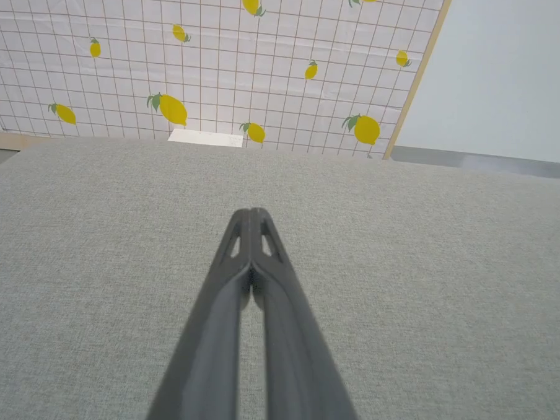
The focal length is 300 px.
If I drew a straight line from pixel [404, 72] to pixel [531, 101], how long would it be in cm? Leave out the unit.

59.8

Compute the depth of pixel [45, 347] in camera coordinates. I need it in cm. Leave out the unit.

17.6

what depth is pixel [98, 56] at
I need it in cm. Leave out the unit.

75.2

